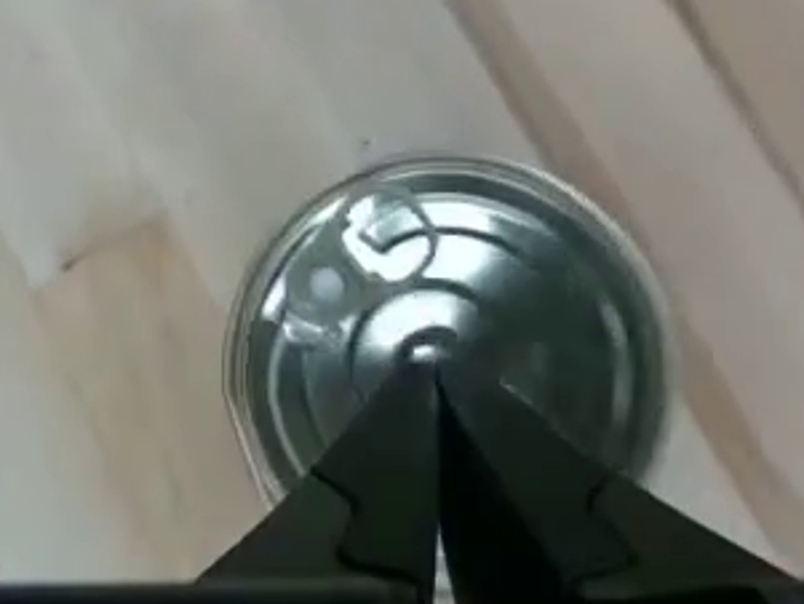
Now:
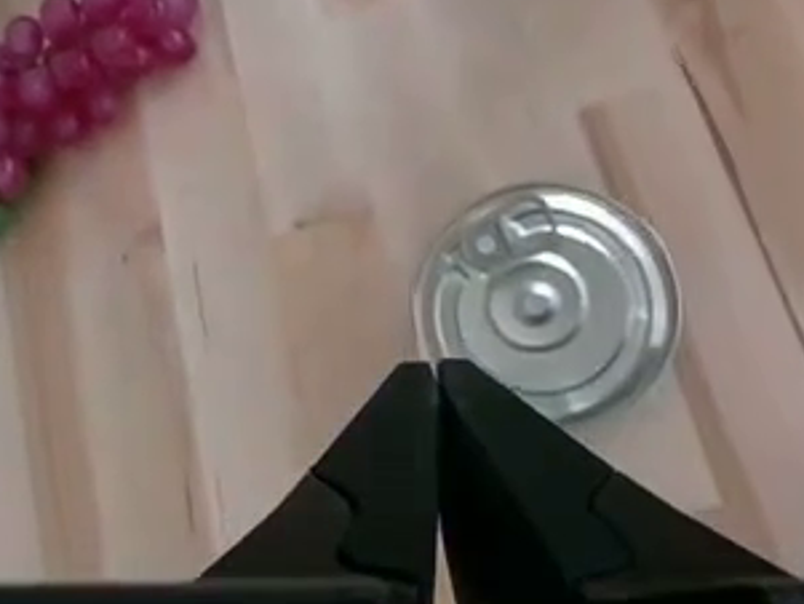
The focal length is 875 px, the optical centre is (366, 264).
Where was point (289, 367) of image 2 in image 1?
[111, 483]
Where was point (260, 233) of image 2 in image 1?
[14, 290]
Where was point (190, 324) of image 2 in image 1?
out of view
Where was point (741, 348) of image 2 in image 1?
[764, 314]
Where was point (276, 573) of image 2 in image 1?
on the gripper
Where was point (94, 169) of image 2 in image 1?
out of view
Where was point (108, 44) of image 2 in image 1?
out of view
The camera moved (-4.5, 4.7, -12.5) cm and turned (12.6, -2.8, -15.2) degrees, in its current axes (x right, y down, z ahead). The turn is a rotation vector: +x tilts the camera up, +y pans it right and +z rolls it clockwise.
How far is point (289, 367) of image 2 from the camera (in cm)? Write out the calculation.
In image 1: (111, 483)
Lens distortion: small
Without the rotation = (111, 483) rotated by (-12.6, 2.8, 15.2) degrees = (62, 619)
Shift in y = 619 - 367 = 252 px
Pixels from centre = 619 - 264 = 355 px
Depth = (focal length · move down - pixels from centre · move ahead) / shift = (875 · 4.7 - 355 · (-12.5)) / 252 = (4112.5 - (-4437.5)) / 252 = 8550 / 252 = 33.9 cm
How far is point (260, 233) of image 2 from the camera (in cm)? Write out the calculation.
In image 1: (14, 290)
Lens distortion: small
Without the rotation = (14, 290) rotated by (-12.6, 2.8, 15.2) degrees = (36, 393)
Shift in x = 36 - 260 = -224 px
Pixels from centre = 36 - 366 = -330 px
Depth = (focal length · move right - pixels from centre · move ahead) / shift = (875 · (-4.5) - (-330) · (-12.5)) / (-224) = (-3937.5 - 4125) / (-224) = -8062.5 / (-224) = 36.0 cm
